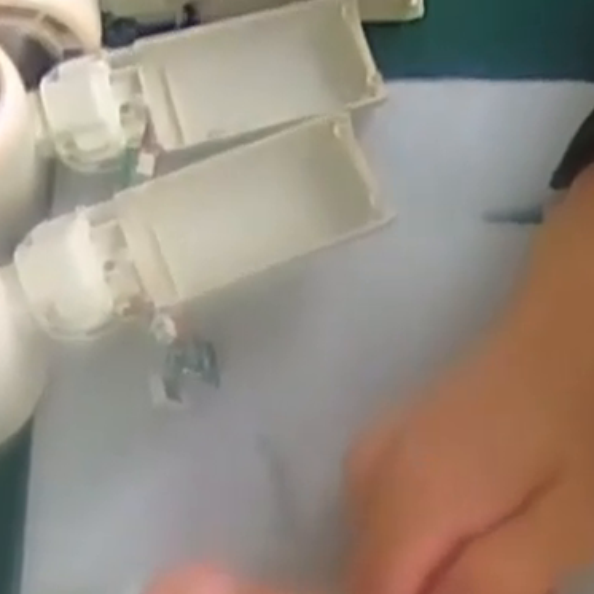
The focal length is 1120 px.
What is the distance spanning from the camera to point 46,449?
0.33m

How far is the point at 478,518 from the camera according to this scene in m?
0.26

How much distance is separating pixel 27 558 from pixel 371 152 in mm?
161

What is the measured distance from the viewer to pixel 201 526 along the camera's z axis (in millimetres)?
323

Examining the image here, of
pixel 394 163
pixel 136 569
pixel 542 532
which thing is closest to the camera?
pixel 542 532

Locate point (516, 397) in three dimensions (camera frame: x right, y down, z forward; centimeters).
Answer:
(5.4, 2.5, 27.5)

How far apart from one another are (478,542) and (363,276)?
0.313 feet

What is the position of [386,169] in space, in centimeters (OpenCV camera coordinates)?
(2.8, -4.0, 35.6)

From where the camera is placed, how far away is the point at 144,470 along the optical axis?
326 mm

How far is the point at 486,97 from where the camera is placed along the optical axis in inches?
14.60

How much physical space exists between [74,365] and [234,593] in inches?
4.57

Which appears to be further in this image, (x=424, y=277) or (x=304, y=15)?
(x=304, y=15)

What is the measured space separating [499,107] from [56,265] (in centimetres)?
15.5

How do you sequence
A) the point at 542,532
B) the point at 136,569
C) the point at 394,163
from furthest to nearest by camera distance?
1. the point at 394,163
2. the point at 136,569
3. the point at 542,532

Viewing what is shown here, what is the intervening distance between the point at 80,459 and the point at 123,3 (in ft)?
0.49

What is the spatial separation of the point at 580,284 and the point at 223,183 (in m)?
0.11

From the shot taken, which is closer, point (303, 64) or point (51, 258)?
point (51, 258)

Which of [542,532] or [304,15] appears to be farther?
[304,15]

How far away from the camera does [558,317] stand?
29.3cm

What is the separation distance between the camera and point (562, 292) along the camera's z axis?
0.977 ft

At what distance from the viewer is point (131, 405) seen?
329 millimetres

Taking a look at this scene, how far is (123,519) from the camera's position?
1.059 ft

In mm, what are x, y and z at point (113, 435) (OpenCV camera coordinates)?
(-53, 41, 328)
